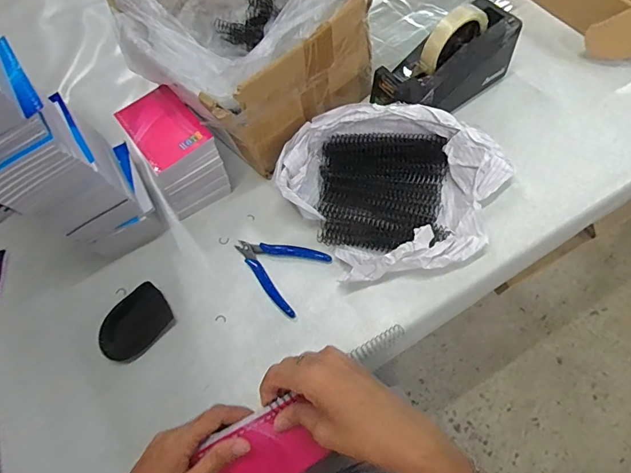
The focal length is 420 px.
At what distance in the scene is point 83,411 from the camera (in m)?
0.482

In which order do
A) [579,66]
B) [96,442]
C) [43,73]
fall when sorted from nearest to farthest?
[96,442] → [579,66] → [43,73]

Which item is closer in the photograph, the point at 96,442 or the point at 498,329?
the point at 96,442

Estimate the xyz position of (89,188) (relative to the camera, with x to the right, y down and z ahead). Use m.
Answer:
(-0.243, -0.052, 0.449)

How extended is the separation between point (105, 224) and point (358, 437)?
382 millimetres

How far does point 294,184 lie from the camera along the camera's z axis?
0.500 m

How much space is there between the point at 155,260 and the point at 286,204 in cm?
19.0

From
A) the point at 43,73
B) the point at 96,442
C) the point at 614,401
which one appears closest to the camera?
the point at 96,442

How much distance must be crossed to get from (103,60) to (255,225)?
44.6 centimetres

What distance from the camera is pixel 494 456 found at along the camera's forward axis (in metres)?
1.153

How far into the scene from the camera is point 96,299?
1.768ft

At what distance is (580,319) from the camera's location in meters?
1.260

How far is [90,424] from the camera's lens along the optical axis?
47.5 cm

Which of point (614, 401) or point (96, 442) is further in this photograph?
point (614, 401)

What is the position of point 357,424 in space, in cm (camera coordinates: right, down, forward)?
(3.2, 14.1, 31.4)

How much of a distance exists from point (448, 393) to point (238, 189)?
98.3cm

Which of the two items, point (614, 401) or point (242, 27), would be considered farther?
point (614, 401)

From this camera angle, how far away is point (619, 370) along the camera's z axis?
119.3 centimetres

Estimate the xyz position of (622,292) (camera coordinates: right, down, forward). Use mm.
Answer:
(947, 174, 1280)

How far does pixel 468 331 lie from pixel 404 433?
3.527 ft

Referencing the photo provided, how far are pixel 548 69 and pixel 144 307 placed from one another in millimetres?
650

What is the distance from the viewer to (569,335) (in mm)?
1249

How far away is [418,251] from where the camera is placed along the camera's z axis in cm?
46.1
